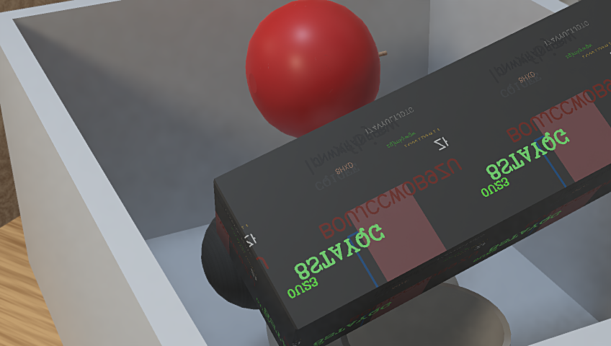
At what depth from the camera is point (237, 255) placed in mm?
473

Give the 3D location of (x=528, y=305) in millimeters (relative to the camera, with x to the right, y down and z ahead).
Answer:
(132, 79, 645)

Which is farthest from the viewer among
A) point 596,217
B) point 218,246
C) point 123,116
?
point 123,116

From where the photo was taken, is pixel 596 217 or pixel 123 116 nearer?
pixel 596 217

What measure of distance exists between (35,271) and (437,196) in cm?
32.9

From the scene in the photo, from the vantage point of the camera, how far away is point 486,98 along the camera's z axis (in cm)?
46.0

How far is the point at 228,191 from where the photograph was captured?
0.438 meters

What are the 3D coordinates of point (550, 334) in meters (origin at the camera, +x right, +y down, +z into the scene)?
(0.140, 0.092, 0.621)

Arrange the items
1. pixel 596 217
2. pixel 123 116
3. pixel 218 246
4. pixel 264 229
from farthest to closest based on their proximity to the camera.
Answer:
pixel 123 116, pixel 596 217, pixel 218 246, pixel 264 229

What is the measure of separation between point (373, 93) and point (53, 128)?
0.181 meters

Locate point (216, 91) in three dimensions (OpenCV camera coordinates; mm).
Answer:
(-57, -52, 691)

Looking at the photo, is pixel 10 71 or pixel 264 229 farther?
pixel 10 71

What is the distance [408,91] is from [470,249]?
0.072 meters

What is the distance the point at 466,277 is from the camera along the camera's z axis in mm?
672

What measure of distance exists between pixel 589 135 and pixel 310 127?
17.3cm

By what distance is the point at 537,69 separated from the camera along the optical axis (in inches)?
18.37

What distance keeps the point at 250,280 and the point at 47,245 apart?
6.54 inches

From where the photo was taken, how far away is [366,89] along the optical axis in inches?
22.91

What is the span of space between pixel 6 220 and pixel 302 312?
0.633 m

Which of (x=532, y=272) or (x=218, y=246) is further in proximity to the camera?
(x=532, y=272)

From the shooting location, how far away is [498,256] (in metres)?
0.692

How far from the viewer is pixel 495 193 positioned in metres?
0.444

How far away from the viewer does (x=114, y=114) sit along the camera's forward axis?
26.32 inches
